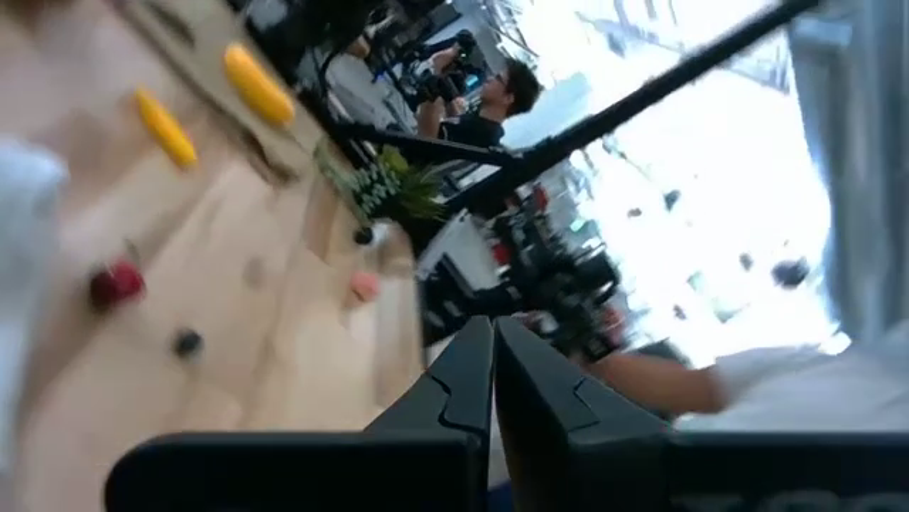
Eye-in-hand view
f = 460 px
Report fingertip-to-yellow toy banana @ (x=162, y=125) range. The distance separating the yellow toy banana @ (x=162, y=125) from the fingertips is 13.6in.
